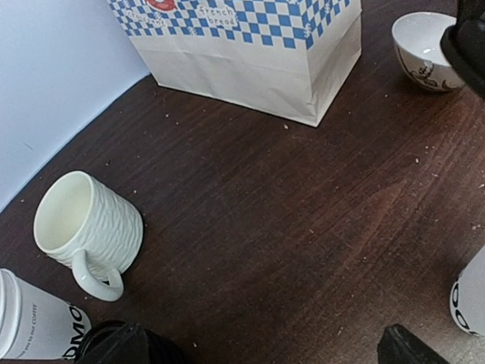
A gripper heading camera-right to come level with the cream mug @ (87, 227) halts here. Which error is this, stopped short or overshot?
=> overshot
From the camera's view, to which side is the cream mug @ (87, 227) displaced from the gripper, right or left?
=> left
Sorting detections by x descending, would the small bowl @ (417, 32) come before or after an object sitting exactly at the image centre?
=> before
